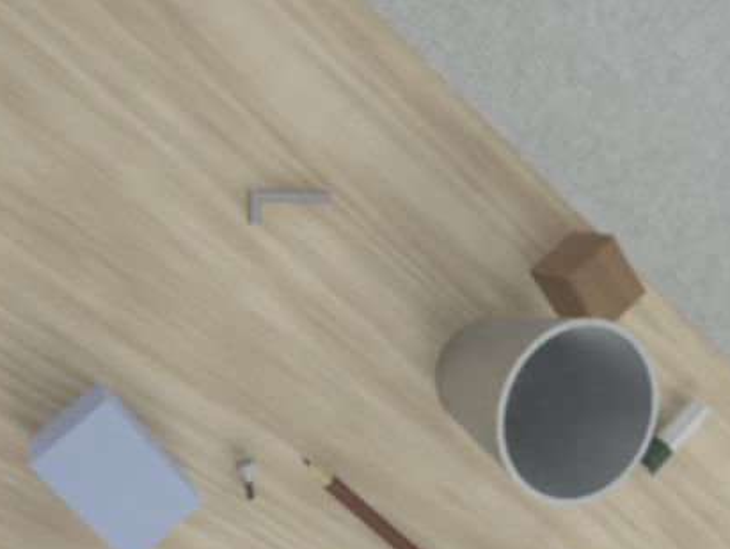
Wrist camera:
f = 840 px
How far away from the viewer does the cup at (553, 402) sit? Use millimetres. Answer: 429
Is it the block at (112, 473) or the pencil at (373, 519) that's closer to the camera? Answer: block
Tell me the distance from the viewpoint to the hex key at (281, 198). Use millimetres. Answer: 383
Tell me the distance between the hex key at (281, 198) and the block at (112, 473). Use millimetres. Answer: 139
